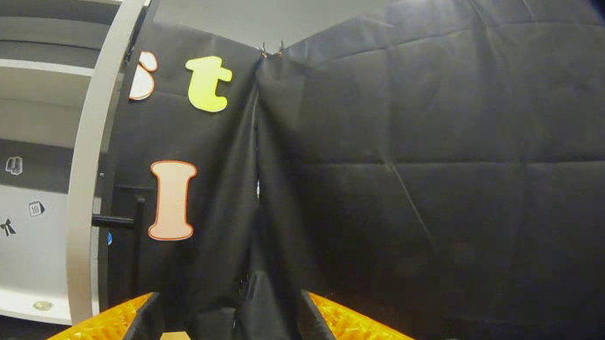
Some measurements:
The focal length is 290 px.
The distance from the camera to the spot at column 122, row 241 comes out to 73 centimeters.
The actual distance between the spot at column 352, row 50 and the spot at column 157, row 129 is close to 73 centimeters.
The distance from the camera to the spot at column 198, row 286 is 91 centimeters.
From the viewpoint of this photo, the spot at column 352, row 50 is 84 centimeters away.
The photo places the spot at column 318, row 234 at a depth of 84 centimeters.
